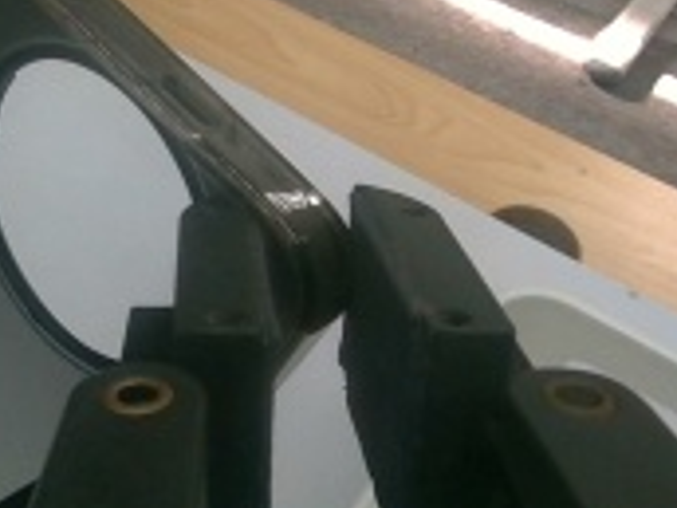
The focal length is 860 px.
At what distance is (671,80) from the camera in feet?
5.058

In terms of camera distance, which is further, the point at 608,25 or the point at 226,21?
the point at 608,25

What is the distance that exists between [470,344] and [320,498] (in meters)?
0.272

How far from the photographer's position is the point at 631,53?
1.532 m

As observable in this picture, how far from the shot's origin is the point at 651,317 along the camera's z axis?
409 millimetres

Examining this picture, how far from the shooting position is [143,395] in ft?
0.233

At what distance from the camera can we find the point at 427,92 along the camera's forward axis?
517 millimetres

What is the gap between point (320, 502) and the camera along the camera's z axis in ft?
1.095

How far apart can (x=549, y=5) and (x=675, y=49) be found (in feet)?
0.756

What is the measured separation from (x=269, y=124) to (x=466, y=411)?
38.8cm

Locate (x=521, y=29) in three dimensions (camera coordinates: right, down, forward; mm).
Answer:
(323, -405, 1582)

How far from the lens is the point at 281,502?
0.332 meters

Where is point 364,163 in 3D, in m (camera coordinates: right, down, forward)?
(0.012, -0.047, 0.446)

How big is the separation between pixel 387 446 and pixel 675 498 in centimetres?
2.9

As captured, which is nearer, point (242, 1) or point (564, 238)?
point (564, 238)

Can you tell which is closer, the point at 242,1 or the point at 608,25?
the point at 242,1

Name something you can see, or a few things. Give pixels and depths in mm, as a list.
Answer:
- bin [675, 383]: 344 mm

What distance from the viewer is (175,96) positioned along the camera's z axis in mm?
107
